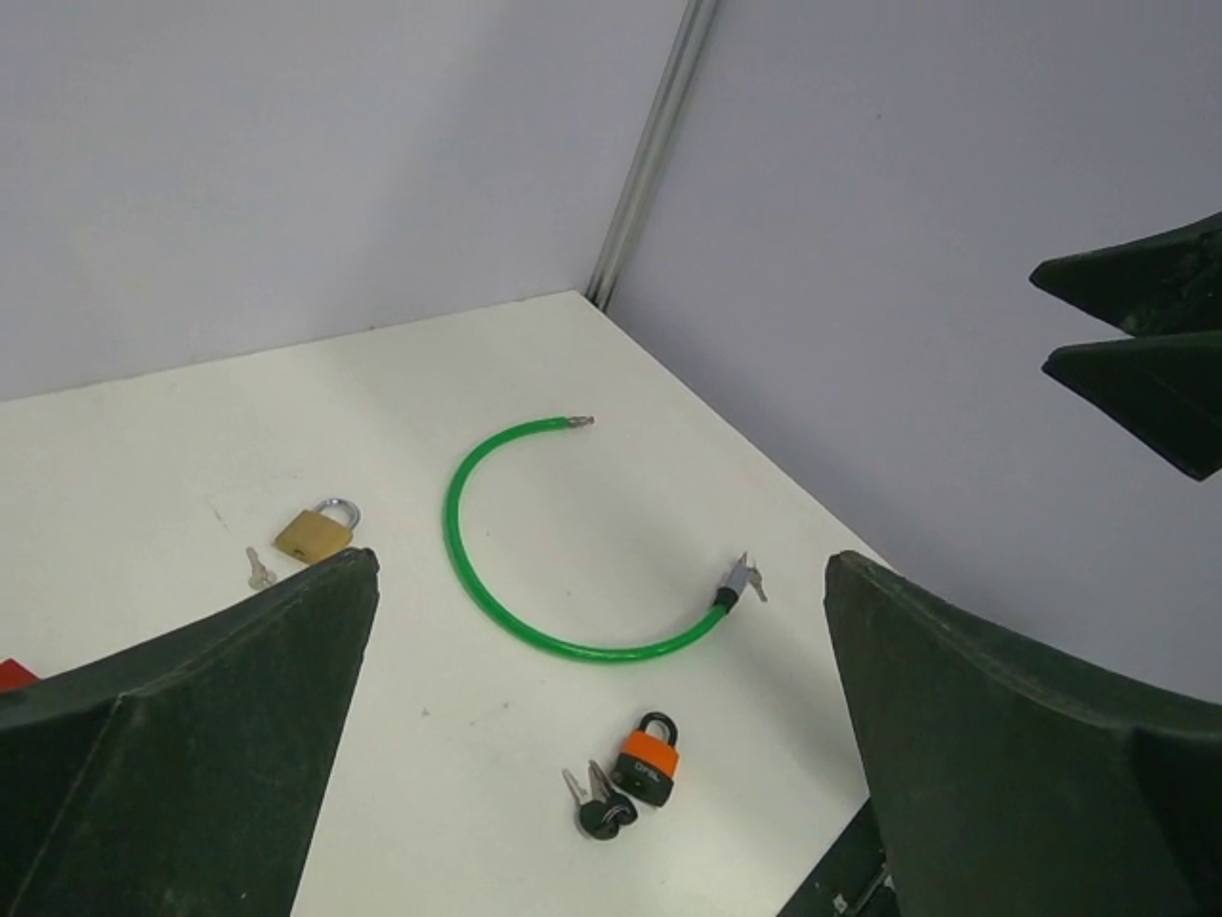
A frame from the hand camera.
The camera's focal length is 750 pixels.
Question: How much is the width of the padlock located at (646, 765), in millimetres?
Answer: 43 millimetres

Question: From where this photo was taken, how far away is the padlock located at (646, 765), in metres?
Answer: 0.547 metres

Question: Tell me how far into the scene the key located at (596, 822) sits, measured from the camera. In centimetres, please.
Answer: 51.8 centimetres

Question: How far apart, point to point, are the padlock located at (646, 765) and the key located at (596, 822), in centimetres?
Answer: 5.5 centimetres

